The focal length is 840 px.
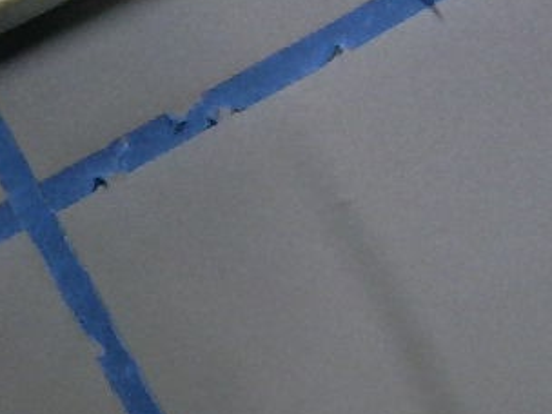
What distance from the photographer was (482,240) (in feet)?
0.769

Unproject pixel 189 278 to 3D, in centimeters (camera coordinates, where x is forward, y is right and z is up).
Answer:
(24.0, -2.5, -2.1)

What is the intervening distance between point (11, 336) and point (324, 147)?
10.5 cm

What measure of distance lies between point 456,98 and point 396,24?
0.027 metres

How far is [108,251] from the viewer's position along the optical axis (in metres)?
0.242

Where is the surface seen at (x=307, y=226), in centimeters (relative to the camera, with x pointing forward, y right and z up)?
(23.8, 0.9, -0.5)

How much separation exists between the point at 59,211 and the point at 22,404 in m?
0.056

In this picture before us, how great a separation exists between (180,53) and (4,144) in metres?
0.057

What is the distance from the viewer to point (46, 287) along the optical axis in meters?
0.242

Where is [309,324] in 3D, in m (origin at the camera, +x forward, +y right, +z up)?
(0.236, 0.010, -0.033)

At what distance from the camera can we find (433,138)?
0.237 metres

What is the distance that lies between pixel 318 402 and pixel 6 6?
138 mm

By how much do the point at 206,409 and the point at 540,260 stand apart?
10.4 cm

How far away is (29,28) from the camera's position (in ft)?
0.812

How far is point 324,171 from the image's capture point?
239mm

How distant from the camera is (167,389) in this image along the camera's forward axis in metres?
0.238

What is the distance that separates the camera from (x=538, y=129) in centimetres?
23.5

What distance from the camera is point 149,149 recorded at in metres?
0.243
